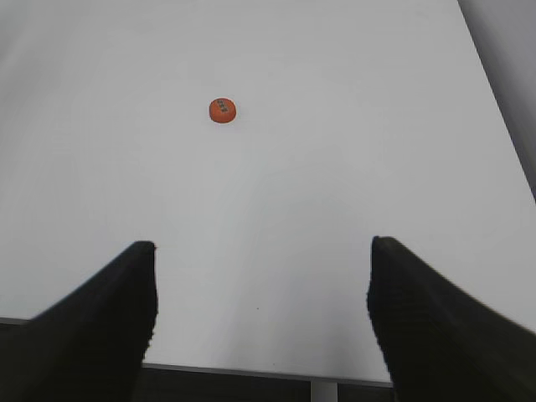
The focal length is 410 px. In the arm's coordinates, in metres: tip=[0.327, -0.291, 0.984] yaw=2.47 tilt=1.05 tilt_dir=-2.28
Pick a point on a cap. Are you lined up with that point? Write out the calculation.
Cap: pixel (221, 110)
Where the gripper would land if it went straight down: (242, 398)
Offset right in the image ≈ -0.028 m
Offset up in the image ≈ 0.284 m
Image right, in the arm's axes = (cos(yaw), sin(yaw)) = (cos(2.47), sin(2.47)) = (-0.783, 0.622)
Image up, in the arm's axes = (-sin(yaw), cos(yaw)) = (-0.622, -0.783)
Move = offset right × image right + offset up × image up = -0.028 × (-0.783, 0.622) + 0.284 × (-0.622, -0.783) = (-0.155, -0.240) m
Target = tip + move = (0.327, -0.291) + (-0.155, -0.240) = (0.172, -0.531) m
Distance to move = √((-0.155)² + (-0.240)²) = 0.286 m
Lined up (within 0.02 m)? 0.286 ≥ 0.02, so no
